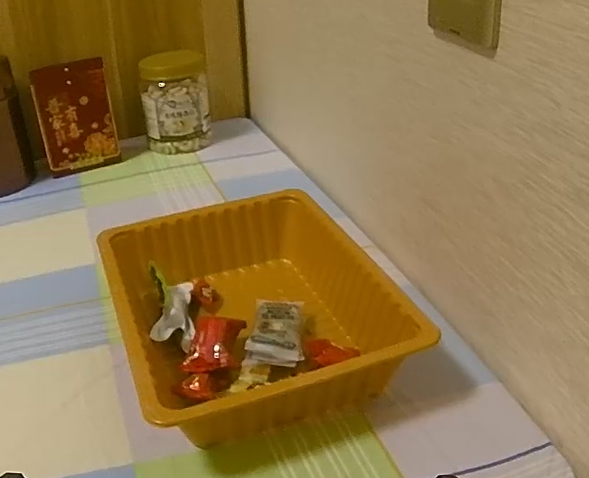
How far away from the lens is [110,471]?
0.396 meters

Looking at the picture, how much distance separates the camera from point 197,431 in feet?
1.274

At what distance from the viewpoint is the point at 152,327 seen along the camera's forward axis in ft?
1.623

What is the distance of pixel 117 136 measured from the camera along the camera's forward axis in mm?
852

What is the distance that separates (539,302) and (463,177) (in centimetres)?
12.2

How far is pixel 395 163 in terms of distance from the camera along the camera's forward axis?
0.588 m

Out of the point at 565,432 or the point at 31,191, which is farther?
the point at 31,191

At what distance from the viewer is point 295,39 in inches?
29.99

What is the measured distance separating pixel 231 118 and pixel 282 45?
22.7 cm

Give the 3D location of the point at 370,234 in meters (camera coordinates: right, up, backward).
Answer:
(0.084, 0.006, -0.673)

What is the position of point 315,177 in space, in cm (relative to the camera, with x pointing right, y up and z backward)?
(2.8, 8.1, -79.2)

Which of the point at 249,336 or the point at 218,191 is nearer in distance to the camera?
the point at 249,336

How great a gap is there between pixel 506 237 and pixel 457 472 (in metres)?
0.176

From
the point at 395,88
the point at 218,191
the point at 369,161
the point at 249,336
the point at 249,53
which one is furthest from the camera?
the point at 249,53

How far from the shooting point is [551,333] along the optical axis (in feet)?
1.336

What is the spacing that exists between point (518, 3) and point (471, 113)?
104 millimetres

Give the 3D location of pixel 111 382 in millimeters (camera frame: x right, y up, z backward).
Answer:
(-151, -117, -476)

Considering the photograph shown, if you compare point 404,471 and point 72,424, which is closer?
point 404,471

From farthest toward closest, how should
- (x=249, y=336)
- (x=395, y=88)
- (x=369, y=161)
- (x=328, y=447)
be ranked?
1. (x=369, y=161)
2. (x=395, y=88)
3. (x=249, y=336)
4. (x=328, y=447)

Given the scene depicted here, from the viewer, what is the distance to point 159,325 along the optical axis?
49.7 centimetres

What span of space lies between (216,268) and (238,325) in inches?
4.55

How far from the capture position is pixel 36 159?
2.881ft

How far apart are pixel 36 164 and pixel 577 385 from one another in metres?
0.804
